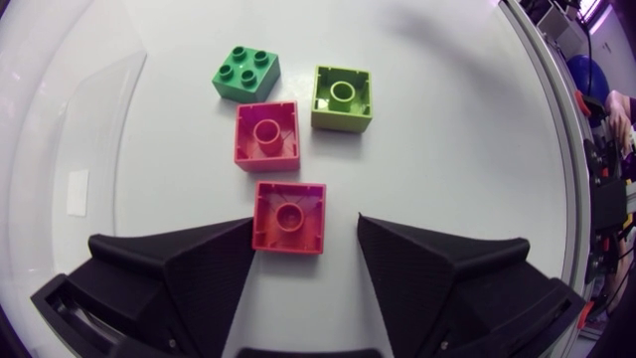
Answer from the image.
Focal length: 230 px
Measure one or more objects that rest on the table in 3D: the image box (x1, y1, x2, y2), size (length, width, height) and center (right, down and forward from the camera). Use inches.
1. red toy block: [252, 181, 326, 255]; [1.3, 1.3, 0.9]; [-0.5, 0.8, 4.3] in
2. red toy block: [235, 101, 300, 172]; [1.3, 1.3, 0.9]; [-1.0, -0.8, 4.6] in
3. lime green toy block: [311, 66, 372, 132]; [1.4, 1.3, 0.9]; [0.5, -1.7, 4.9] in

